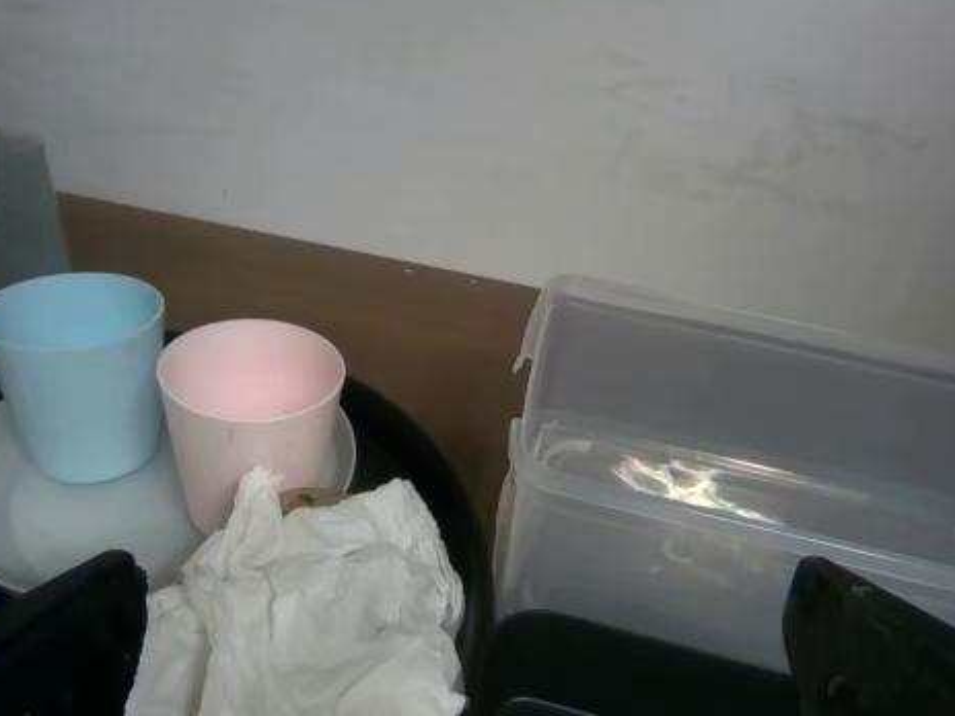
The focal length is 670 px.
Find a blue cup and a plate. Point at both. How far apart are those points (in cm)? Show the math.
Blue cup: pixel (66, 326), depth ≈ 33.8 cm
Plate: pixel (25, 523), depth ≈ 30.2 cm
Offset across the image ≈ 9.1 cm
Depth offset = 33.8 - 30.2 = 3.6 cm
Distance = √(offset across the image² + depth offset²) = √(9.1² + 3.6²) = 9.8 cm
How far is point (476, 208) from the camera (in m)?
0.606
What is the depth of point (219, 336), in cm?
30.3
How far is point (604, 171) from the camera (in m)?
0.570
